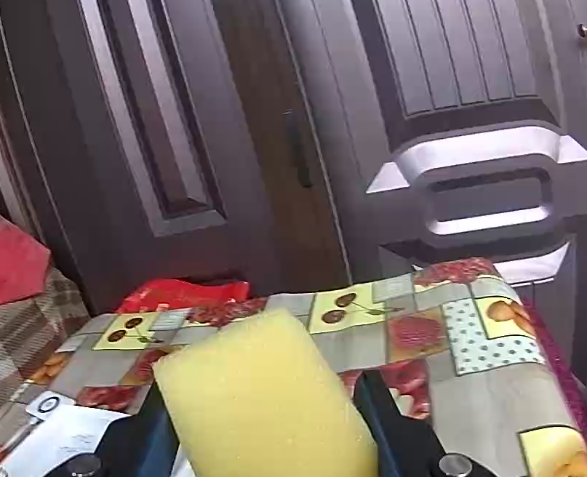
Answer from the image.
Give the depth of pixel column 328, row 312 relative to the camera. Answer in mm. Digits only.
715
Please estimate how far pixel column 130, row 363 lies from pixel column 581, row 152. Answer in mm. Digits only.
972
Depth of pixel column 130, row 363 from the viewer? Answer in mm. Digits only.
700
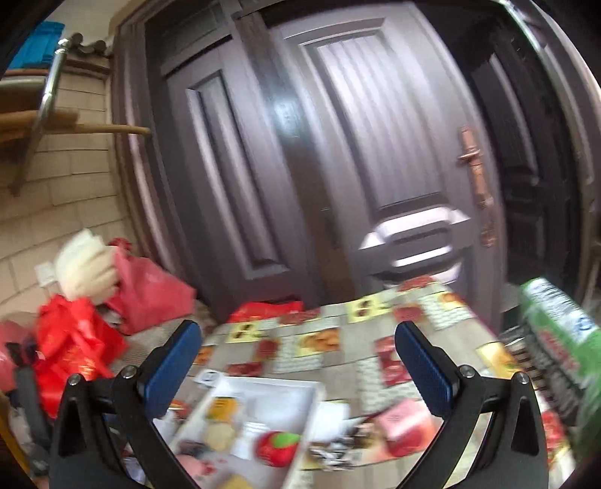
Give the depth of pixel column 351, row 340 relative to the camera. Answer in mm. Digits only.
566
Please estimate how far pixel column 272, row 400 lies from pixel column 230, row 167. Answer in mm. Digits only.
899
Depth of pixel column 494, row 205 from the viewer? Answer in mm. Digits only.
720
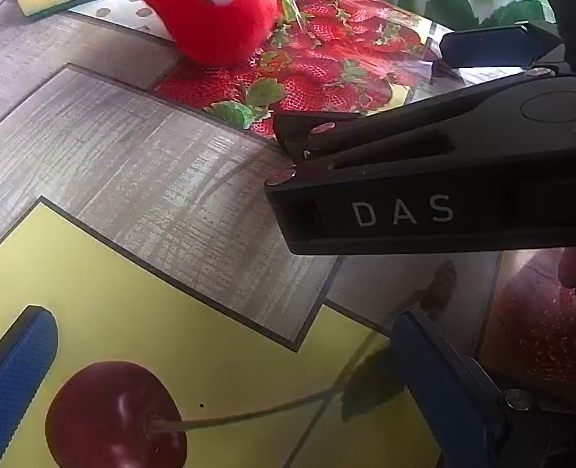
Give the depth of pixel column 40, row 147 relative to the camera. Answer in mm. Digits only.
139
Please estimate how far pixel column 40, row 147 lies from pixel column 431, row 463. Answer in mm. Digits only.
180
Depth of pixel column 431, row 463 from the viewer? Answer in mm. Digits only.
99
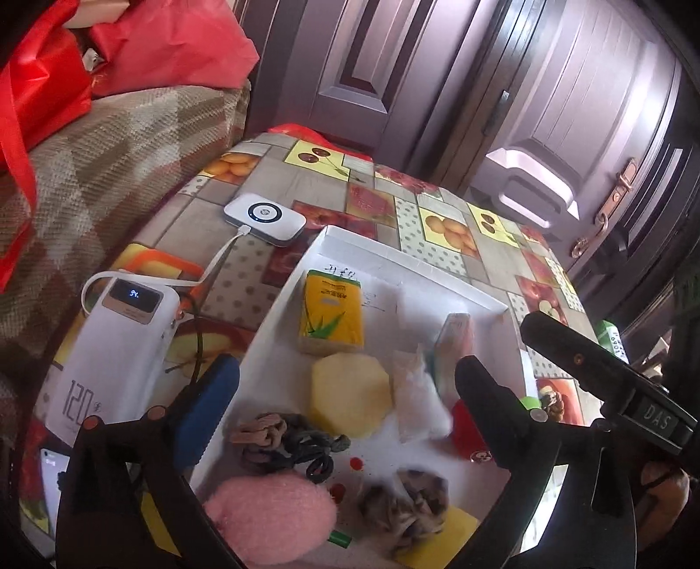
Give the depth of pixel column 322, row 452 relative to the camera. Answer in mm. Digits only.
144
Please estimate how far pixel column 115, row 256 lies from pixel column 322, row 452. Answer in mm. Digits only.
284
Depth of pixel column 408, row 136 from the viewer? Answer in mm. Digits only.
698
